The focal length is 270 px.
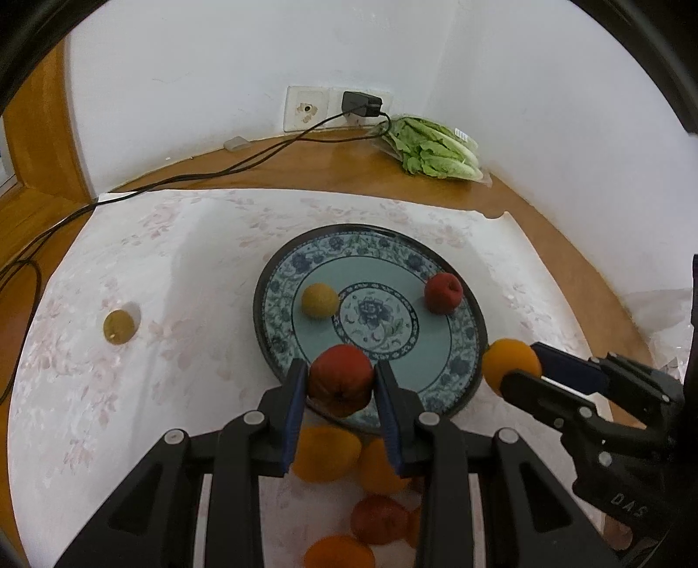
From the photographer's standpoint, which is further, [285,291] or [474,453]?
[285,291]

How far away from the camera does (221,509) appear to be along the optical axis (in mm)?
41

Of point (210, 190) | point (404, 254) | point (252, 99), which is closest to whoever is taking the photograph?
point (404, 254)

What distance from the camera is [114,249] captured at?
190 mm

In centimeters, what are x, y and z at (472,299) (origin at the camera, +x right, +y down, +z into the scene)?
(11.5, 0.0, 20.6)

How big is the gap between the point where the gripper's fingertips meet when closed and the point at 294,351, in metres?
0.043

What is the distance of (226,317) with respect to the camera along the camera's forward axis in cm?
17.6

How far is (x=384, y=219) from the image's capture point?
0.285 metres

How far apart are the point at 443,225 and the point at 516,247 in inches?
4.80

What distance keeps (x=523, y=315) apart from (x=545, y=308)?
4.9 cm

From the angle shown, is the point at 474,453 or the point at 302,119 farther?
the point at 302,119

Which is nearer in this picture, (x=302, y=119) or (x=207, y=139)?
(x=207, y=139)

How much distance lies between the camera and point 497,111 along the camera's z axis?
0.424 metres

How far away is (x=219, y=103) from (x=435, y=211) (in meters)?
0.346

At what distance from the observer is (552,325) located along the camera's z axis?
0.230 m

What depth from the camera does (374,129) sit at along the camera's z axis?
38.6 cm

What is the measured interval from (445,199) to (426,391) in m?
0.305

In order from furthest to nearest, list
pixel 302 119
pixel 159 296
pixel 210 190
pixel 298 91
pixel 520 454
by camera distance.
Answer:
pixel 302 119, pixel 298 91, pixel 210 190, pixel 159 296, pixel 520 454

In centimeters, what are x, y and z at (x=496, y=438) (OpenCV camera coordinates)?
(4.8, 4.2, 6.3)

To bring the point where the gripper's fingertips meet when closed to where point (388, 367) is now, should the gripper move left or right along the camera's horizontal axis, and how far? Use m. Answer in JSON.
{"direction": "right", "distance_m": 0.022}

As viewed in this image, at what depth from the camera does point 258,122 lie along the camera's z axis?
0.352 metres

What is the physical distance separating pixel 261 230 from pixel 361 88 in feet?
1.361

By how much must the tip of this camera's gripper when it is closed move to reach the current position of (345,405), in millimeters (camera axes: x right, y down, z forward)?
(4, 10, -23)

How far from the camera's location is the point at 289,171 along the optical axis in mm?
322

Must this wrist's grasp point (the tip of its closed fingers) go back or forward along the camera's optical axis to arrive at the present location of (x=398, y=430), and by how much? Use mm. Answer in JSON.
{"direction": "back", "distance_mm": 57}

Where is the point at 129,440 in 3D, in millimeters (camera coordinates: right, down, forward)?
(-127, 86, 109)

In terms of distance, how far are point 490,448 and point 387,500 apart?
76mm
